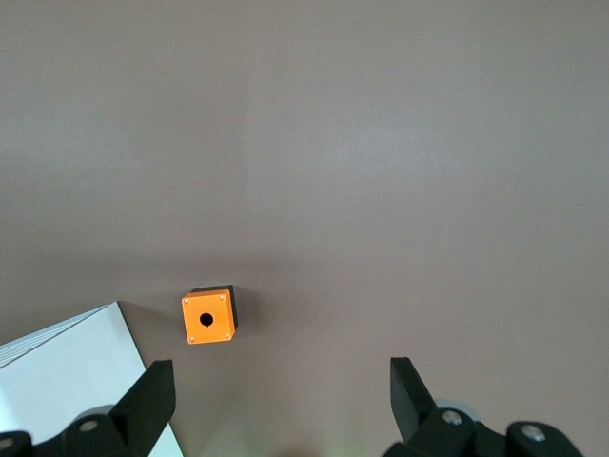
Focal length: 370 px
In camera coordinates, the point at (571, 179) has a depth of 627 mm.
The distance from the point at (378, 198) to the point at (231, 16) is 387 mm.
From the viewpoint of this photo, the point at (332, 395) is 675 mm away.
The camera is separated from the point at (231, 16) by 601 mm.
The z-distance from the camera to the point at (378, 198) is 634 mm.
